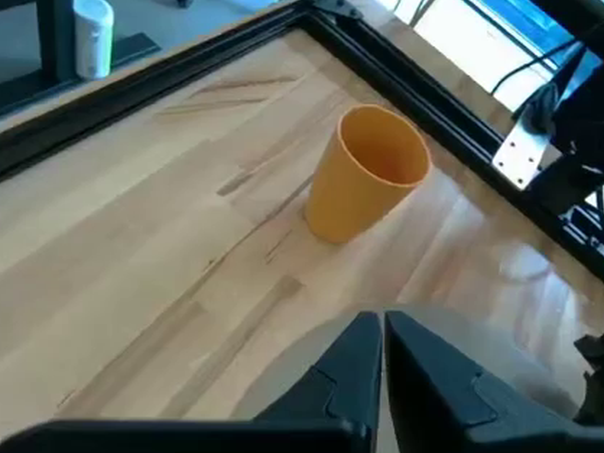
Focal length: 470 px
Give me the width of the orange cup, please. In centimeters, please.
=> 7
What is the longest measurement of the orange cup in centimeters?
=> 12
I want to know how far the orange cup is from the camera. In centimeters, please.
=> 33
